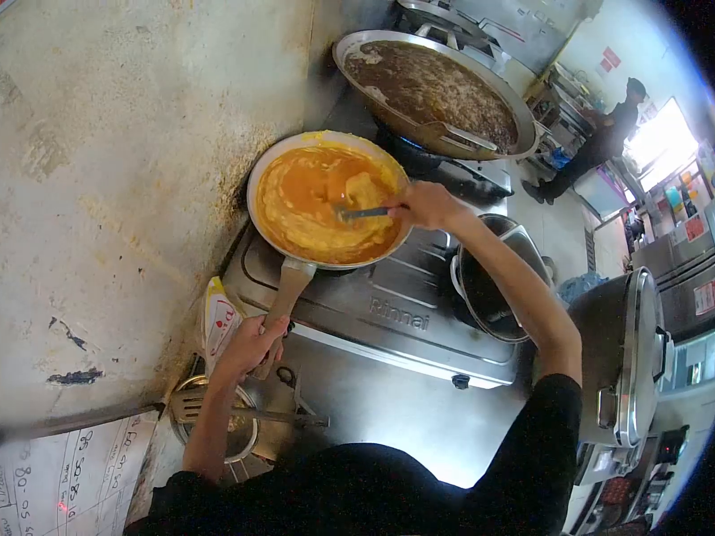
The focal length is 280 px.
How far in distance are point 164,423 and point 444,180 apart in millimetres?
1022

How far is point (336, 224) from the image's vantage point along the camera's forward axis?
48.6 centimetres

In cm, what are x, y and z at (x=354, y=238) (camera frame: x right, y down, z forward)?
(-0.4, -5.1, 48.6)

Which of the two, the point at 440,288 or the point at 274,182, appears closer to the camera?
the point at 274,182

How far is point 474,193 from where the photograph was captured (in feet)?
2.832

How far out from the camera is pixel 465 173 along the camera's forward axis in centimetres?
84.9

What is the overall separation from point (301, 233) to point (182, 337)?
0.285 meters

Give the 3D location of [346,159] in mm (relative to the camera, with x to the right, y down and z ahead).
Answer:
(-18, -228, 552)

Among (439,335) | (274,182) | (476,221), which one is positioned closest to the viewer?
(476,221)

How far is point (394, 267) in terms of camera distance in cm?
56.2

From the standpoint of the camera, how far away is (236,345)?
0.316m

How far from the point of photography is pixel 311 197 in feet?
1.638

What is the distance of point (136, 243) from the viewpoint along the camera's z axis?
0.217 meters

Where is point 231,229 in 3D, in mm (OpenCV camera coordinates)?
(-234, -73, 474)

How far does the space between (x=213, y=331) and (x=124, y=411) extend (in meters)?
0.188

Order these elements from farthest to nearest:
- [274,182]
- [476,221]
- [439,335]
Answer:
1. [439,335]
2. [274,182]
3. [476,221]

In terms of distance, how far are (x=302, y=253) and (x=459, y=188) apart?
2.095 ft

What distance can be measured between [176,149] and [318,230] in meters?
0.285

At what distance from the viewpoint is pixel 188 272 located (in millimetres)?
362

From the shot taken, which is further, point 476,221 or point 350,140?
point 350,140

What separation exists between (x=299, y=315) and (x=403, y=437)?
1.331ft

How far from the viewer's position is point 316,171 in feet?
1.737
